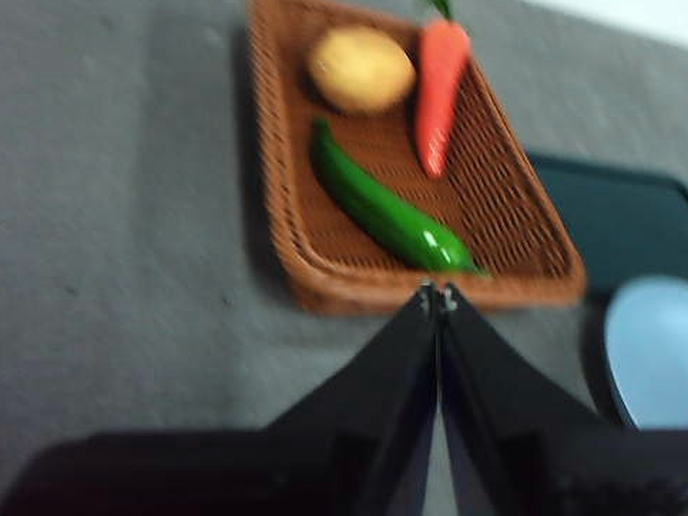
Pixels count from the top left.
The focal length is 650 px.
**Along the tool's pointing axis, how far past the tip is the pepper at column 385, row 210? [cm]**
The pepper at column 385, row 210: 24.7 cm.

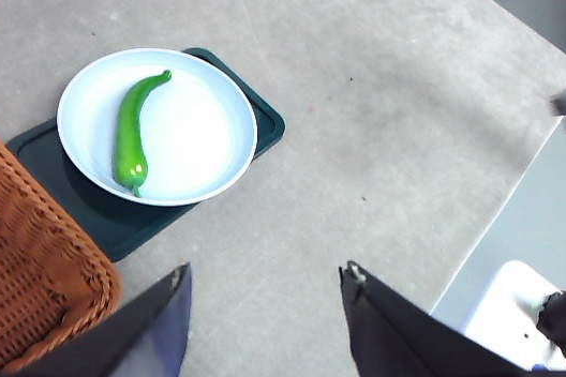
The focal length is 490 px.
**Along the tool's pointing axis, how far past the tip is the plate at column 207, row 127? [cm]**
The plate at column 207, row 127: 41.9 cm.

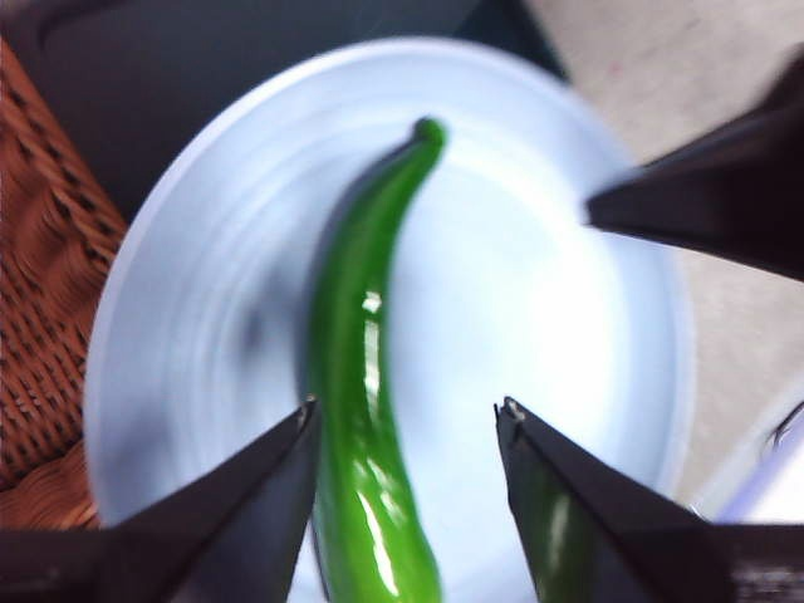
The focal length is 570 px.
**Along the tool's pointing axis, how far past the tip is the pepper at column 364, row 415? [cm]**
The pepper at column 364, row 415: 4.6 cm.

